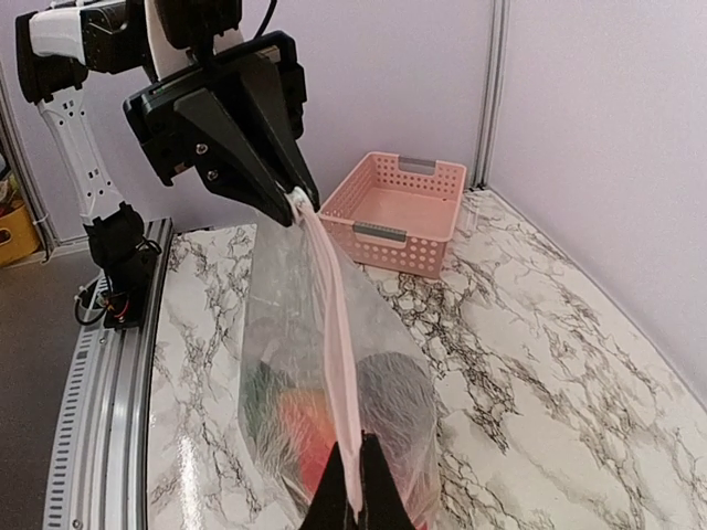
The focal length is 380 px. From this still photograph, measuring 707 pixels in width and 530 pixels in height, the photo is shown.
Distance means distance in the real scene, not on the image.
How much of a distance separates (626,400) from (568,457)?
13.3 centimetres

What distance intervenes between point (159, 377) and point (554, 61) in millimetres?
837

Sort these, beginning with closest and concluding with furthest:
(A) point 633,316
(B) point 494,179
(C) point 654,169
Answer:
(C) point 654,169
(A) point 633,316
(B) point 494,179

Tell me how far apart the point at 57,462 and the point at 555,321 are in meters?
0.696

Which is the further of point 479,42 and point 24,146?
point 479,42

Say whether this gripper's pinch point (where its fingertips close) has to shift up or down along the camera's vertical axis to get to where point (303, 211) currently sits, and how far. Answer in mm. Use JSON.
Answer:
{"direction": "up", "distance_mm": 74}

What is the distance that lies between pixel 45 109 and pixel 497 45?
85.1 centimetres

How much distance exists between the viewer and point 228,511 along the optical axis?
308 millimetres

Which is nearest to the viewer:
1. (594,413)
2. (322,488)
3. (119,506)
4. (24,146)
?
(322,488)

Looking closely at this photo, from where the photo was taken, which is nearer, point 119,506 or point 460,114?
point 119,506

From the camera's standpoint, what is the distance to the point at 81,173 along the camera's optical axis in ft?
1.399

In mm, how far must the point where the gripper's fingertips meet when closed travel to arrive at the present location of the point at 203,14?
172

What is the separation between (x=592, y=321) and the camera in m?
0.495

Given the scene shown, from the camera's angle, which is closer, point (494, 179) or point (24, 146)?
point (24, 146)

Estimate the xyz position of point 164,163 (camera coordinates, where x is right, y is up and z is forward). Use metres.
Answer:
(-0.103, 0.056, 0.197)

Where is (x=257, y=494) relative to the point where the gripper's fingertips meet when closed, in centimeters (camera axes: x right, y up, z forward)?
(-8.7, -18.0, 23.2)

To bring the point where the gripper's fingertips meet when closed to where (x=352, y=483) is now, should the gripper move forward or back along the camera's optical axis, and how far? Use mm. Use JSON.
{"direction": "back", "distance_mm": 20}

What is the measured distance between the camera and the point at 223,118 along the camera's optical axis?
0.165 metres

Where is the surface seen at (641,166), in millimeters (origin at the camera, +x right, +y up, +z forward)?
(459, 148, 452)

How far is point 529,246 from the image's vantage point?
654 millimetres

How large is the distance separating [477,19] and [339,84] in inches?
13.70

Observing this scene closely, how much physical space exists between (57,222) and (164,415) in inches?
22.28

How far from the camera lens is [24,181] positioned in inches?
22.88

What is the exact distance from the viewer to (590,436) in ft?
1.150

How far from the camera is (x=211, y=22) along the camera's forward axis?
13.7cm

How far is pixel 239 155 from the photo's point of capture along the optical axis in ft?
0.538

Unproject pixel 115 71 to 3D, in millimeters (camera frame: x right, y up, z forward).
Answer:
(-177, 147, 232)
